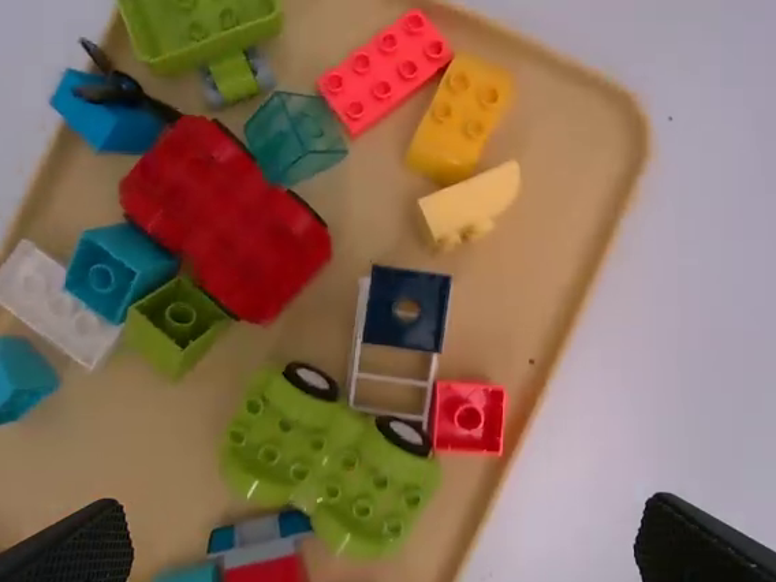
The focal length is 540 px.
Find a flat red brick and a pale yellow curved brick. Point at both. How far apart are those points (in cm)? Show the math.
Flat red brick: pixel (385, 73), depth ≈ 25.5 cm
Pale yellow curved brick: pixel (470, 204), depth ≈ 23.8 cm
Gap across the image ≈ 7.7 cm
Depth gap = 25.5 - 23.8 = 1.7 cm
Distance = sqrt(gap across the image^2 + depth gap^2) = sqrt(7.7^2 + 1.7^2) = 7.9 cm
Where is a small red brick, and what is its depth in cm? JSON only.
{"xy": [470, 418], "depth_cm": 24.5}
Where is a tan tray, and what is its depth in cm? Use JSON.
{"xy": [601, 217], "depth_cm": 26.5}
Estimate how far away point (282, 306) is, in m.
0.247
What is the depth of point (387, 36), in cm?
25.5
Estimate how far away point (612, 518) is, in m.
0.268
